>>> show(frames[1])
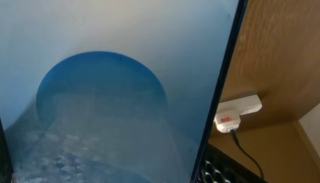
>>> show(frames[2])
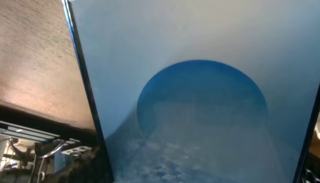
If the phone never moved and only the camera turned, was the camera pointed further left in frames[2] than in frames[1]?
yes
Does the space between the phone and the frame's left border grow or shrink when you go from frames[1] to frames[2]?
grow
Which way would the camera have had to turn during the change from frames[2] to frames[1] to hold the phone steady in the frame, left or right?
left
